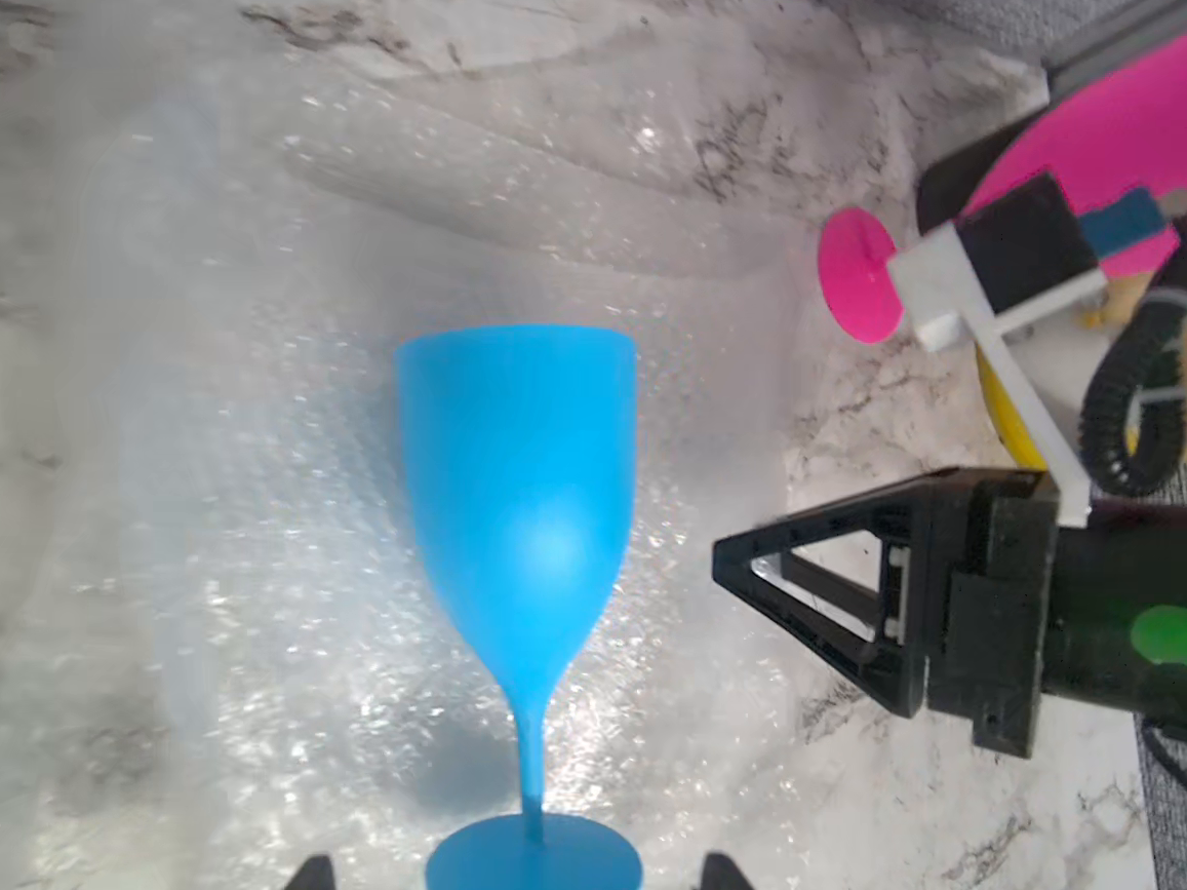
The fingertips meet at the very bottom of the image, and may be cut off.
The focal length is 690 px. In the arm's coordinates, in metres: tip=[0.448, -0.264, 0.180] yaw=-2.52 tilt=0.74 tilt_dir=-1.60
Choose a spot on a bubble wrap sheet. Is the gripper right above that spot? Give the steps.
Bubble wrap sheet: pixel (245, 707)
Spot straight below the gripper: (274, 700)
Gap right in the image ≈ -0.010 m
Gap up in the image ≈ -0.002 m
Image right, in the arm's axes = (cos(yaw), sin(yaw)) = (cos(-2.52), sin(-2.52)) = (-0.813, -0.582)
Image up, in the arm's axes = (-sin(yaw), cos(yaw)) = (0.582, -0.813)
Move = gap right × image right + gap up × image up = -0.010 × (-0.813, -0.582) + (-0.002) × (0.582, -0.813) = (0.007, 0.007) m
New position = tip + move = (0.448, -0.264) + (0.007, 0.007) = (0.455, -0.257) m
Length of the move = √(0.007² + 0.007²) = 0.010 m
Lined up (within 0.02 m)? 0.010 < 0.02, so yes
